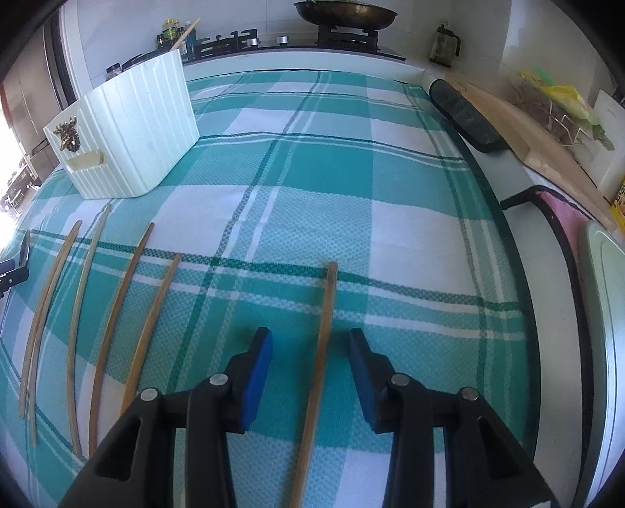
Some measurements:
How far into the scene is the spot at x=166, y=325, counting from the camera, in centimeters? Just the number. 12.5
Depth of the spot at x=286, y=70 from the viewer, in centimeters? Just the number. 40.5
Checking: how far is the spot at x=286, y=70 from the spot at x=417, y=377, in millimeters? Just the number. 599
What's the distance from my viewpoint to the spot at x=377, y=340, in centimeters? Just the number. 12.2
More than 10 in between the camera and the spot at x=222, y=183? No.
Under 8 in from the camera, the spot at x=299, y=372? Yes.
